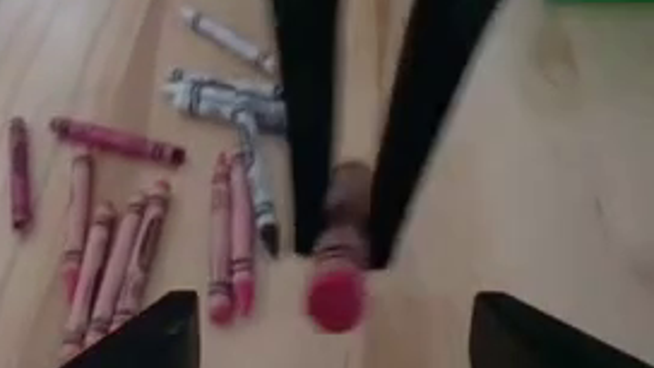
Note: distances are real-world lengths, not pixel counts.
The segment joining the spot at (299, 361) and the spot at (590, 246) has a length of 11.6 centimeters.
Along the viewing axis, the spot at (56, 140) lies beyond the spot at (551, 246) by 9.5 centimeters.
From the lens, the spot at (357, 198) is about 13.0 centimeters away.
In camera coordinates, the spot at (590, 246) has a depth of 29.4 centimeters.
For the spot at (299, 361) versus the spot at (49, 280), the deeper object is the spot at (49, 280).
